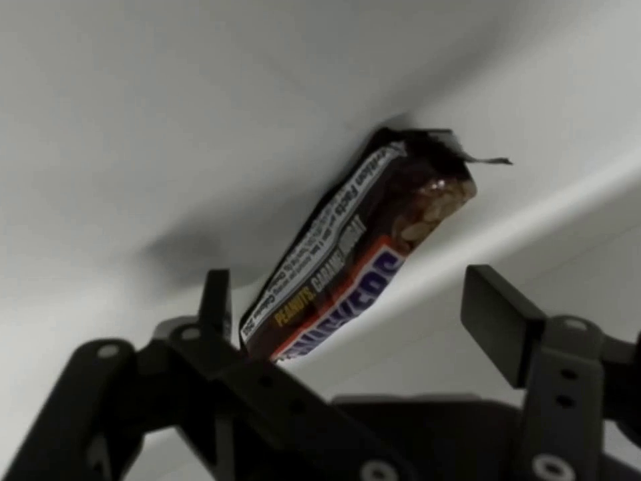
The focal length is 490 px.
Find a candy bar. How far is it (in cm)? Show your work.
Position in the image: (339, 267)
Opposite edges: (319, 200), (395, 274)
Apparent size = sqrt((395 - 319)**2 + (274 - 200)**2) = 106 px
Physical size ~ 3.3 cm
Depth = focal length * physical size / apparent size = 490 * 3.3 / 106 = 15.3 cm
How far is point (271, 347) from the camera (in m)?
0.189
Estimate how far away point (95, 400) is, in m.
0.094
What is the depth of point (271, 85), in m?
0.113
